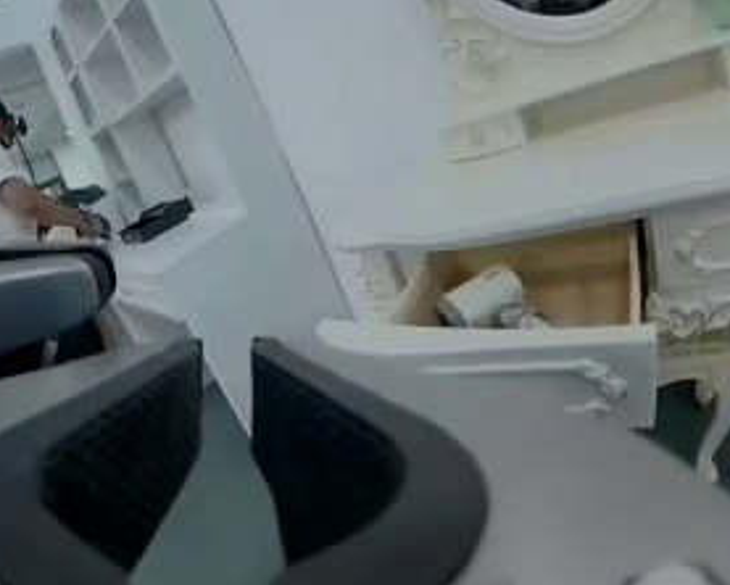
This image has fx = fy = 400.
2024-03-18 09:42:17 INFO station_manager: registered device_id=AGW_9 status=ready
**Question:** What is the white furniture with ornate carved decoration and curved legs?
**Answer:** A dressing table

**Question:** Tell me the distance from the viewpoint to the hair dryer @ <483, 299>. In inches, please. Reply in plain English.
**Answer:** I'd estimate 23.0 inches.

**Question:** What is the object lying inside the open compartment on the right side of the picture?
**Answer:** It is a white hair dryer.

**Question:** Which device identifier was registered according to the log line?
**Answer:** The registered device identifier is AGW_9.

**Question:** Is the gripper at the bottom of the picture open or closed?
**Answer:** The gripper is open.

